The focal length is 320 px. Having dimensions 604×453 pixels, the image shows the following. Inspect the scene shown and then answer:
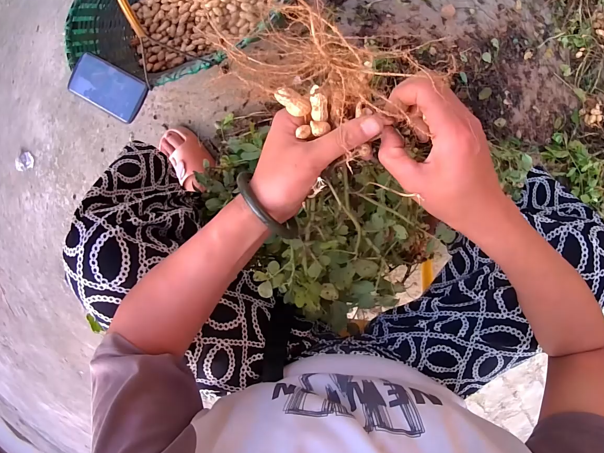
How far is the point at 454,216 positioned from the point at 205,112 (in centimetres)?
62.9

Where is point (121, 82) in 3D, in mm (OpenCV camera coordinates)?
(-315, -246, 446)

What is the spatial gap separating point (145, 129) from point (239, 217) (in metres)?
0.622

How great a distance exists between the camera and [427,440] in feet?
0.652

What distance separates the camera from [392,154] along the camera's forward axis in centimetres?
23.1

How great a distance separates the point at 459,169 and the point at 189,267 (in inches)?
9.00

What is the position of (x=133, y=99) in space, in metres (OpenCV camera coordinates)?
(-0.293, -0.216, 0.466)

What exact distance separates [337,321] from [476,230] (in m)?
0.298

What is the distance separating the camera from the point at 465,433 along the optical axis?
195 millimetres

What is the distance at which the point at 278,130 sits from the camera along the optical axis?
0.247 m

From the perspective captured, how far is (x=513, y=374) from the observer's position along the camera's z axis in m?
1.076

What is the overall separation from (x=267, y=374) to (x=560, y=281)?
14.15 inches

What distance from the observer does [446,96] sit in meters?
0.188

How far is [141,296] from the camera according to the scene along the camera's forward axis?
0.268 m

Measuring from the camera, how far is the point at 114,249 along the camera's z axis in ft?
0.956

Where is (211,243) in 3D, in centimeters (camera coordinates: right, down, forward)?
(-7.6, 1.4, 26.3)

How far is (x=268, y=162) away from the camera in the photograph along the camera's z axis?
247 mm

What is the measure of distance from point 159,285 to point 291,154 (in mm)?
164
